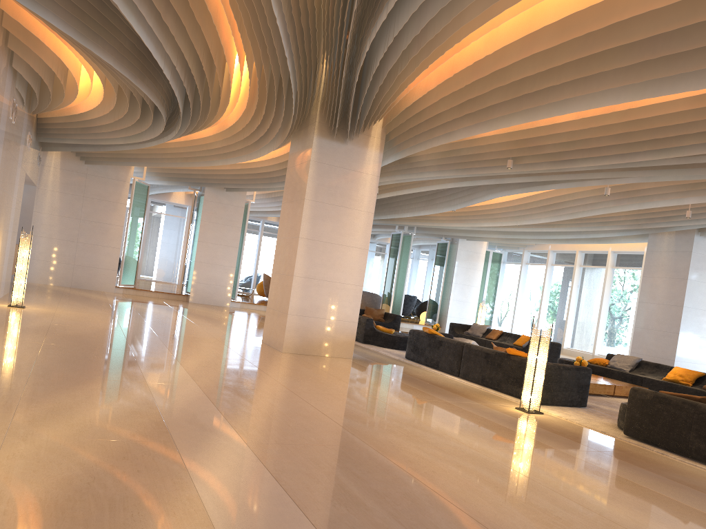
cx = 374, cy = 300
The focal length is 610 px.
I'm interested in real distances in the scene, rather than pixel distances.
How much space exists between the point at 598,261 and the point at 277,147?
12.4m

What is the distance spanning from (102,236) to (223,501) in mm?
16204

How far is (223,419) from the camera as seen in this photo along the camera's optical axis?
197 inches

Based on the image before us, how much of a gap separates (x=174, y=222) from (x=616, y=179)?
64.9ft

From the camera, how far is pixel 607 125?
8258 millimetres

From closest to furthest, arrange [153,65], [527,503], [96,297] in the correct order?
[527,503], [153,65], [96,297]

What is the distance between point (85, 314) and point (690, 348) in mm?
12877

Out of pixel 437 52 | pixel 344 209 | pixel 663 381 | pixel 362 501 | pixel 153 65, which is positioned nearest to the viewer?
pixel 362 501

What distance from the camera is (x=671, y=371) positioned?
11.7 meters

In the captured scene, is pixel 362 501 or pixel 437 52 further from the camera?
pixel 437 52

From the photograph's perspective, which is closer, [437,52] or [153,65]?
[437,52]

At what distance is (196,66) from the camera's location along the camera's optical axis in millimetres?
8155

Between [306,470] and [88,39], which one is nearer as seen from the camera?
[306,470]

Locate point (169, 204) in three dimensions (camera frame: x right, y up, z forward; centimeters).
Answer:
(-847, 395, 2528)

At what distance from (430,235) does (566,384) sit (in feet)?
49.6

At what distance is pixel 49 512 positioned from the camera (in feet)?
9.21

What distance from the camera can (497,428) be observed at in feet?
20.8

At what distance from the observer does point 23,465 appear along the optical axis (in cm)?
333

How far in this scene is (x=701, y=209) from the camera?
1202 centimetres

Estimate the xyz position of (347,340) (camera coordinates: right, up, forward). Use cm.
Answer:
(-45, -69, 1033)

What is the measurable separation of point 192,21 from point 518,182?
6.95m

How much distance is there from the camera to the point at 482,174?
35.6 feet

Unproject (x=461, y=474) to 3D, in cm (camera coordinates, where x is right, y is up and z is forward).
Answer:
(63, -127, 444)
